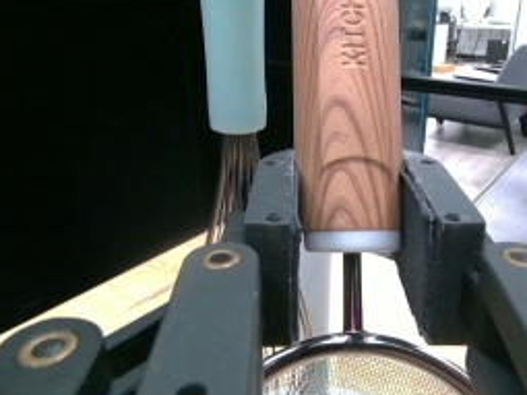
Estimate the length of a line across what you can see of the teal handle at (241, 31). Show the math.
Actual span ≈ 2.0 cm
Edge pixels: (203, 31), (263, 31)
Span in the image = 263 - 203 = 60 px
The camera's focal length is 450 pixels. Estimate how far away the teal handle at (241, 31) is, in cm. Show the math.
Depth = focal length * actual span / span in the image = 450 * 2.0 / 60 = 15.0 cm
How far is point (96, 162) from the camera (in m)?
1.174
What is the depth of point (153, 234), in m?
1.369
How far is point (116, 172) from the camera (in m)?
1.230
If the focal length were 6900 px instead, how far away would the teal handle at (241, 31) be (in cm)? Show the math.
Depth = focal length * actual span / span in the image = 6900 * 2.0 / 60 = 230.0 cm
